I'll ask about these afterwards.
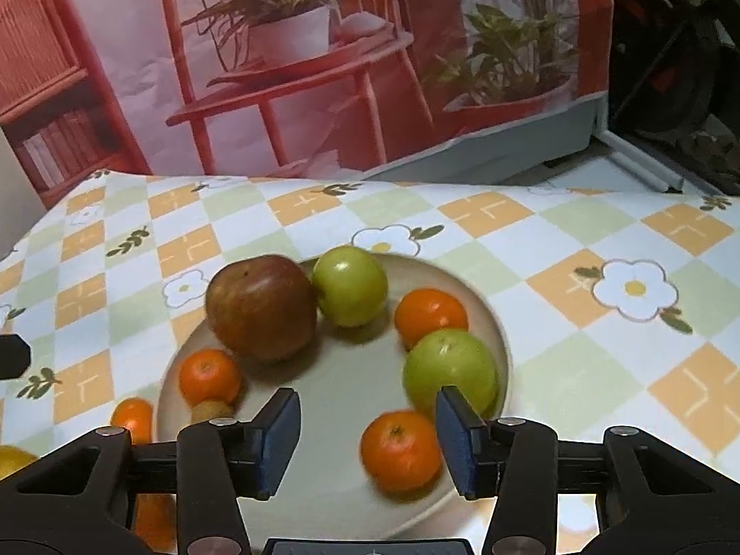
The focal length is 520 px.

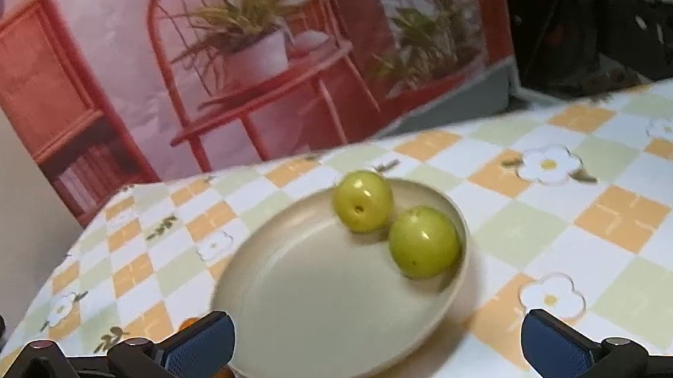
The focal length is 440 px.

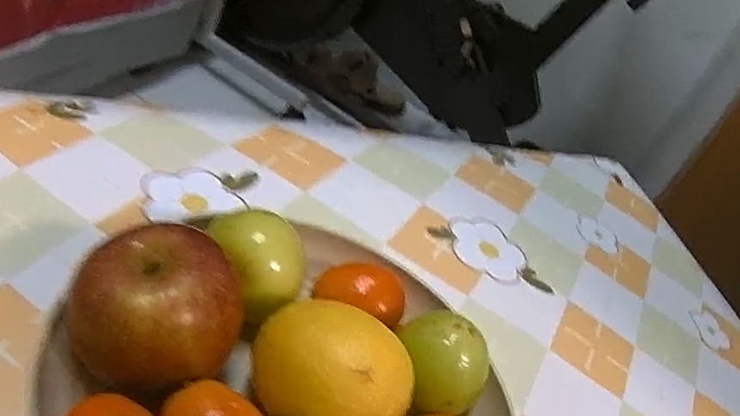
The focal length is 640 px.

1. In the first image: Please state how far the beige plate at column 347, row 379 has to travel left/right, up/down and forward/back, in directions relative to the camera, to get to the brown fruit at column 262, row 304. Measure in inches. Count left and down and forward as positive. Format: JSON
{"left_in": 1.8, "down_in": -1.7, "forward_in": -0.6}
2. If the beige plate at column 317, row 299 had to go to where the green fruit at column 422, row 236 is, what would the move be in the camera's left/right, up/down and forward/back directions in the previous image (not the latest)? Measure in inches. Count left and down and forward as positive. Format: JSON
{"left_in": -2.8, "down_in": -1.9, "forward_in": -1.6}
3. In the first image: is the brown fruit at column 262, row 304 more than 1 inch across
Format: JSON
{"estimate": true}
